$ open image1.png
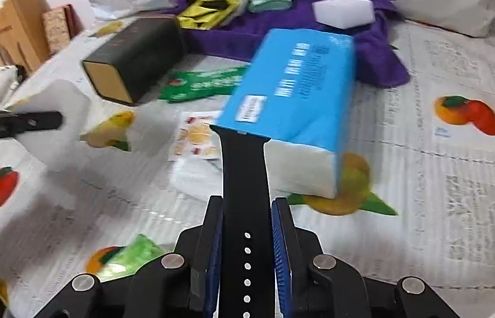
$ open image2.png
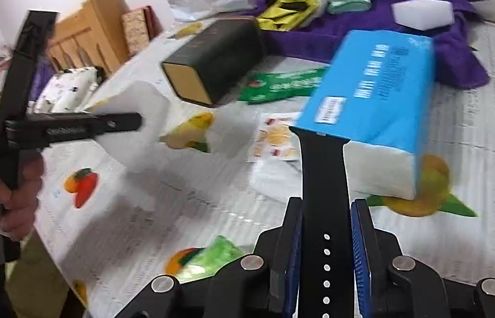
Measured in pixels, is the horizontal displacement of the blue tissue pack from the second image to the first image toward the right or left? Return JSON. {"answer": "left"}
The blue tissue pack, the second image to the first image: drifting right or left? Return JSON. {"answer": "left"}
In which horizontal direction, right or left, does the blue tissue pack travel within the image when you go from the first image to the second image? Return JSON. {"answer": "right"}
